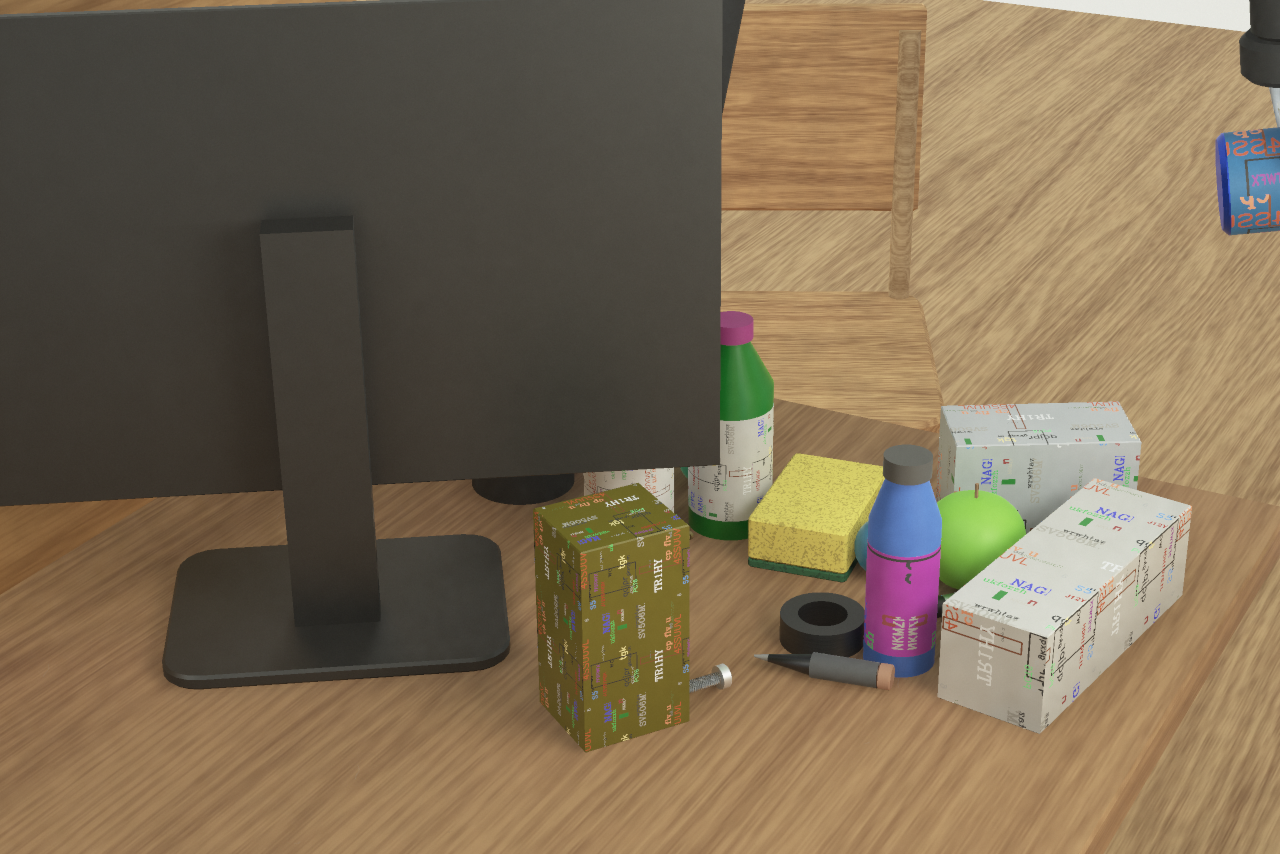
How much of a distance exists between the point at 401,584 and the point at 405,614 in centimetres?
4.0

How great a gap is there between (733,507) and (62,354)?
0.468 m

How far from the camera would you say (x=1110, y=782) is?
1.268 metres

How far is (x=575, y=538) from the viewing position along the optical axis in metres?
1.258

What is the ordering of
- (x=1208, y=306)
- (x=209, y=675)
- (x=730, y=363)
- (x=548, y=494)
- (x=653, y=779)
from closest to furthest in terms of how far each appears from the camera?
(x=653, y=779) < (x=209, y=675) < (x=730, y=363) < (x=548, y=494) < (x=1208, y=306)

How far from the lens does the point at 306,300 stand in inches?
52.07

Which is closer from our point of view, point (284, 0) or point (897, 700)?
point (897, 700)

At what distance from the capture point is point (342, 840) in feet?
4.020

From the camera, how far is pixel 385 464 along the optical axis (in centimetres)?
140.4

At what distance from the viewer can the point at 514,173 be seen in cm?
133.0

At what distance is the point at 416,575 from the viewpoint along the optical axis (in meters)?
1.477

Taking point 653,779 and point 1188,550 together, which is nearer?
point 653,779

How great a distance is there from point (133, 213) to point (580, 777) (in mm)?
429

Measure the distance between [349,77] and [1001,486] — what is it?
1.729ft

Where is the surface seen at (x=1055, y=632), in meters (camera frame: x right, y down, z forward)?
(0.245, 0.121, 1.292)

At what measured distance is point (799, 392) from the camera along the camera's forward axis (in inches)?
103.87

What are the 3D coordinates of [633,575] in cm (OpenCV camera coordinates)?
(-0.4, 8.6, 126.7)

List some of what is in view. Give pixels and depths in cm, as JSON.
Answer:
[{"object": "bottle", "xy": [741, 439], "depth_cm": 150.5}]
